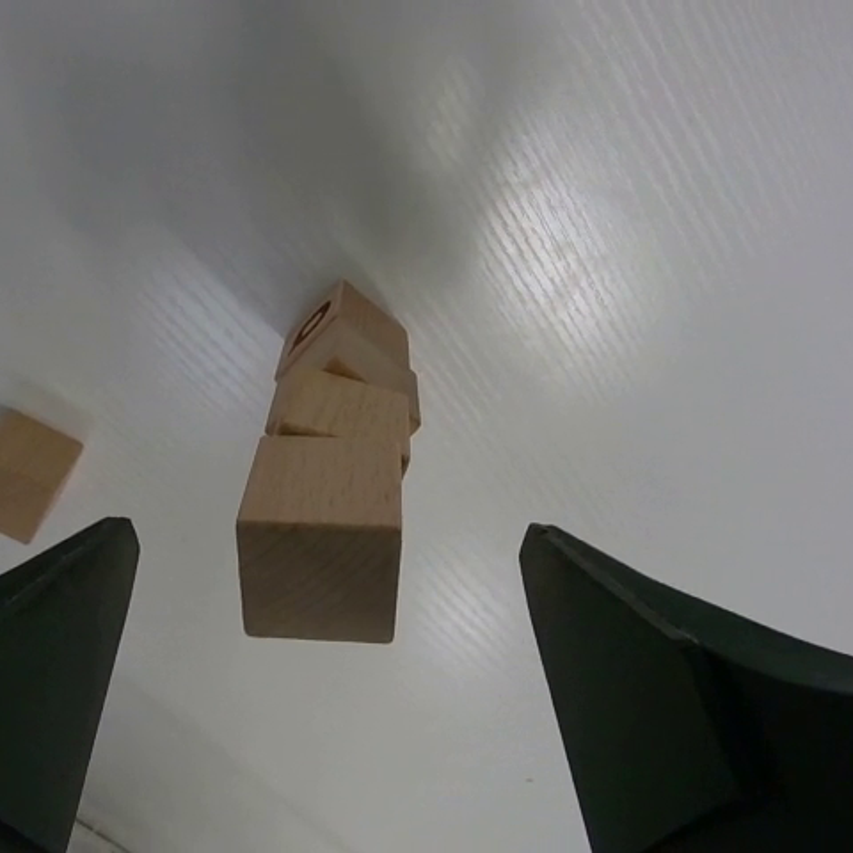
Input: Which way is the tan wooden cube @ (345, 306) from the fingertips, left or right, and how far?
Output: right 0.6 centimetres
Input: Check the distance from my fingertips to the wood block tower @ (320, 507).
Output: 2.1 centimetres
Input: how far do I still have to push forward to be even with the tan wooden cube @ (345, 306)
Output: 8.2 centimetres
